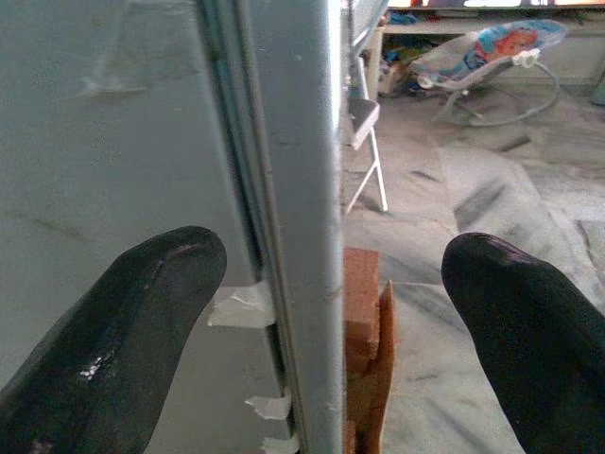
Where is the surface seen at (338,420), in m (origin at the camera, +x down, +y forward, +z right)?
(0.166, 0.329, 0.029)

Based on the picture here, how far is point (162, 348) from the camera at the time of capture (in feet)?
0.23

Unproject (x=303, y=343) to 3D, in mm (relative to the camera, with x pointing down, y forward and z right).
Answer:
(74, 242, -1)

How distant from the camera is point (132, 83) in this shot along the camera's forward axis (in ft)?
0.43

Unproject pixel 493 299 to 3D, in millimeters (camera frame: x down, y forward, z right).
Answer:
(15, 79, 39)

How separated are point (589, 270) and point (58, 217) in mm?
1265

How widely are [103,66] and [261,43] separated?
0.176 feet

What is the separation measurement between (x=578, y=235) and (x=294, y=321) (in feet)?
4.12

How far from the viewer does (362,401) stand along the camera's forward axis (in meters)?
0.80

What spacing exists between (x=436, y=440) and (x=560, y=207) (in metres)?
0.91

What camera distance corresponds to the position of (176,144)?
14.8 cm

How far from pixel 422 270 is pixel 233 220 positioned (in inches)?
38.55

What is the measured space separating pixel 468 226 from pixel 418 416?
637 mm

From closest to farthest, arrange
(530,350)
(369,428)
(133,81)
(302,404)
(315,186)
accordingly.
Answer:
(530,350)
(133,81)
(315,186)
(302,404)
(369,428)

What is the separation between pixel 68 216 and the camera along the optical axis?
17.3 centimetres

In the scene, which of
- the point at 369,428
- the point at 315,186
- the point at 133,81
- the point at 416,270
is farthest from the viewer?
the point at 416,270

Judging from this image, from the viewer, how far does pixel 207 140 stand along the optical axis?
0.15 metres

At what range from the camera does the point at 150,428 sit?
0.230ft

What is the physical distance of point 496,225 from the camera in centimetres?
121.2

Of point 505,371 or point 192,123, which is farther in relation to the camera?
point 192,123

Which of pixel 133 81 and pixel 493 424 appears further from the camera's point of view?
pixel 493 424

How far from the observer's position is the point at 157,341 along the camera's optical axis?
0.229 feet

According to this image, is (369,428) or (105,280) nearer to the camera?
(105,280)
